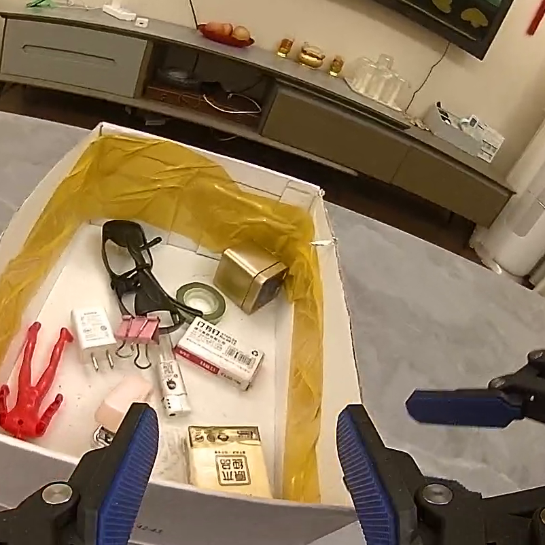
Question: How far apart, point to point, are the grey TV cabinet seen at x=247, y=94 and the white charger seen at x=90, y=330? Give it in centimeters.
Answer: 164.8 cm

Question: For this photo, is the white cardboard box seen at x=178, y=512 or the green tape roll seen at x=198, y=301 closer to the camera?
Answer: The white cardboard box

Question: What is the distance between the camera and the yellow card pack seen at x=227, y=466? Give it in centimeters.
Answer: 26.8 cm

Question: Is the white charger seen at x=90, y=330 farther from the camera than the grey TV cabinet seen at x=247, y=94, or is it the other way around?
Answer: The grey TV cabinet

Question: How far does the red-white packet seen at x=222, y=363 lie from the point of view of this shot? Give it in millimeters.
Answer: 343 mm

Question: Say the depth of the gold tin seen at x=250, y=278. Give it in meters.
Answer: 0.387 m

